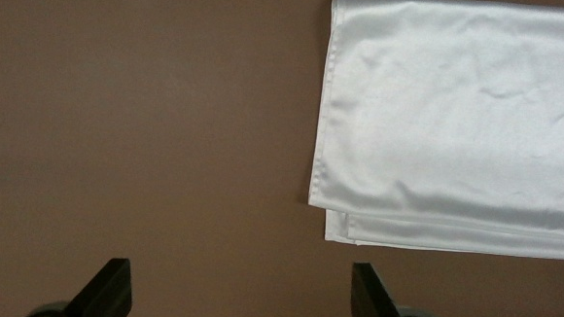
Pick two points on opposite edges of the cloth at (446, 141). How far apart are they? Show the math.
True span ~ 35.7 cm
Endpoints: (439, 249), (456, 1)
Apparent span = sqrt((456 - 439)**2 + (249 - 1)**2) = 249 px
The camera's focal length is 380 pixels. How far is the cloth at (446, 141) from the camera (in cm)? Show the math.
Depth = focal length * true span / apparent span = 380 * 35.7 / 249 = 54.5 cm
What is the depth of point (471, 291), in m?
0.554
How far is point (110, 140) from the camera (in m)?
0.571
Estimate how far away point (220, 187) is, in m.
0.567
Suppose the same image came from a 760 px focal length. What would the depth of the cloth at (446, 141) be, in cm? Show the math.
Depth = focal length * true span / apparent span = 760 * 35.7 / 249 = 109.0 cm
